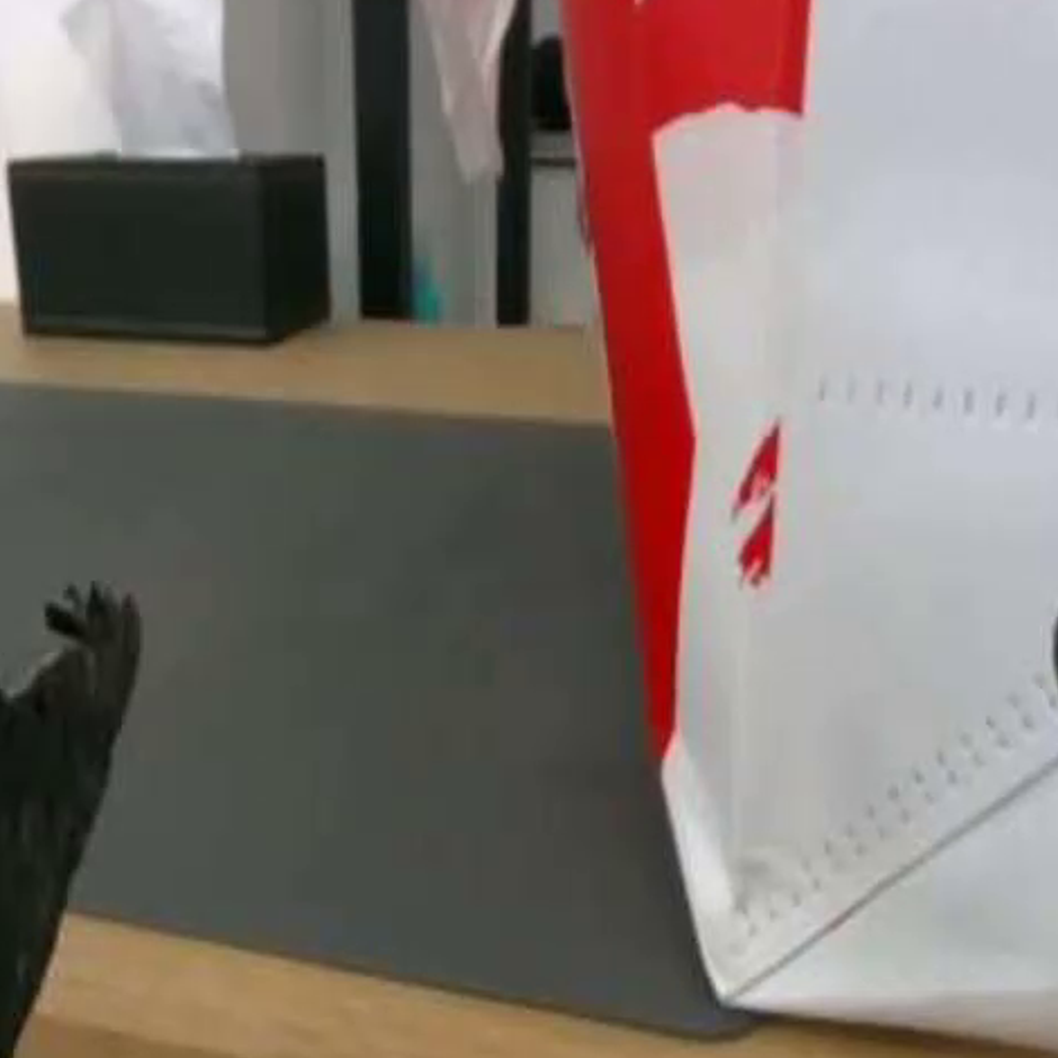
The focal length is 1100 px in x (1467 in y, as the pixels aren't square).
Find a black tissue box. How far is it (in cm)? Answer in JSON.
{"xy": [187, 248], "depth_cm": 78.2}
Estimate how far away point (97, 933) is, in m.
0.282
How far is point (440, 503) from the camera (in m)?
0.523
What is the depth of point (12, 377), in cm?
72.4
